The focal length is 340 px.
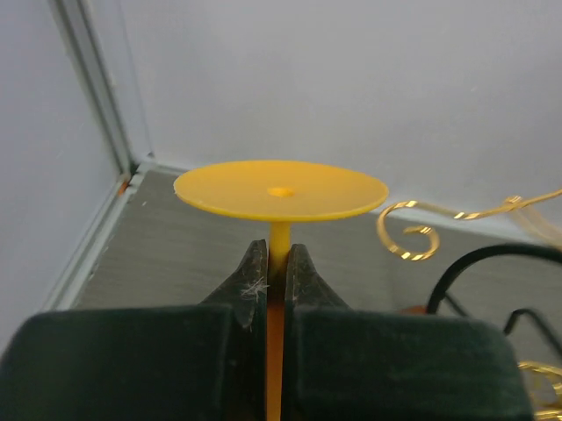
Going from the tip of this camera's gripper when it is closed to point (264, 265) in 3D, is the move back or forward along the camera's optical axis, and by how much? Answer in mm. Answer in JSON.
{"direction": "back", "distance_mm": 36}

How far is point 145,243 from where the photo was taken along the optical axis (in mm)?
498

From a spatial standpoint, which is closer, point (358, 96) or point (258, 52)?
point (258, 52)

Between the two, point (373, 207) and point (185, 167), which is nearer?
point (373, 207)

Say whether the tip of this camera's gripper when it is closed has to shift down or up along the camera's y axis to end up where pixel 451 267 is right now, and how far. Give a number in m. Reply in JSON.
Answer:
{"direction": "down", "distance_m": 0.040}

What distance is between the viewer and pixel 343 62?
414mm

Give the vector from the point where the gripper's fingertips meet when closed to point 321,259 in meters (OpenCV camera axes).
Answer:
(0.063, 0.053, 0.365)

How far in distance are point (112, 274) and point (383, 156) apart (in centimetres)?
42.2

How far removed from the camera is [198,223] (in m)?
0.53

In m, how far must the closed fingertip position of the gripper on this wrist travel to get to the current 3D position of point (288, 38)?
0.34

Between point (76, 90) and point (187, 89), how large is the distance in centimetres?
14.4

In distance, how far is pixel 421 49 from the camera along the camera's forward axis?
38.9 centimetres

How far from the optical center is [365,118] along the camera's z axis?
0.47 m

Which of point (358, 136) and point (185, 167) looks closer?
point (358, 136)

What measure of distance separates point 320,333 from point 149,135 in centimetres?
58.0

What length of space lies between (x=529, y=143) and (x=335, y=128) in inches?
10.32

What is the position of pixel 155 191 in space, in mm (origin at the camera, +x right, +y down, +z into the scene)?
(-203, -33, 556)

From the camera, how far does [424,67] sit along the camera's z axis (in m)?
0.40

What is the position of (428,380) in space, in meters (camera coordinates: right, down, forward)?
(0.013, 0.015, 0.030)

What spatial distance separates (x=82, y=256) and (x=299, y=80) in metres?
0.40

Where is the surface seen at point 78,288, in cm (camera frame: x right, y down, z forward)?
(-26.7, 10.1, 45.0)

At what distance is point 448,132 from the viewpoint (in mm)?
469

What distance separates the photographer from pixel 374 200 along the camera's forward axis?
11.2 centimetres

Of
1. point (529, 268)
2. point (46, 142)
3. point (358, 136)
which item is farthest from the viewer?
point (529, 268)

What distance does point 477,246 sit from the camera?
0.56 meters

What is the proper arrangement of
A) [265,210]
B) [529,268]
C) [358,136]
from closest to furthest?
[265,210] → [358,136] → [529,268]

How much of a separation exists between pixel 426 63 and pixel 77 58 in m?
0.43
